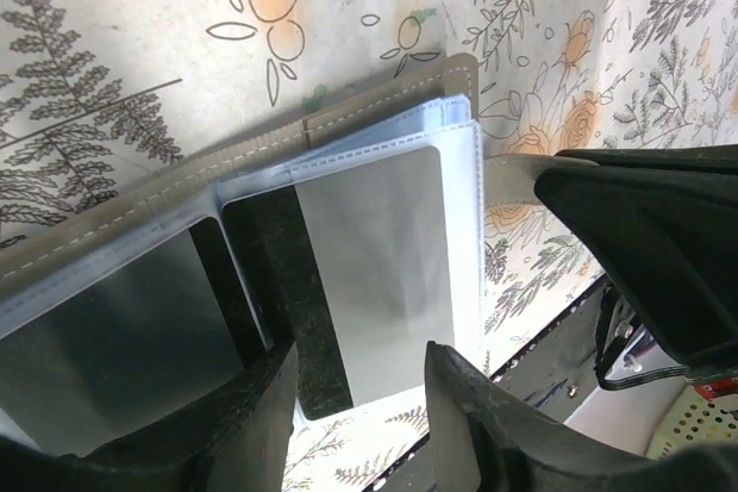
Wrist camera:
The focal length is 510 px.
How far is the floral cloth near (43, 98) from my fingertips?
The floral cloth sits 9.7cm from the gripper's fingertips.
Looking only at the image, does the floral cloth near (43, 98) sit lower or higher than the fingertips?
In the image, the floral cloth near (43, 98) appears higher than the fingertips.
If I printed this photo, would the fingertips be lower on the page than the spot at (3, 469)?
No.
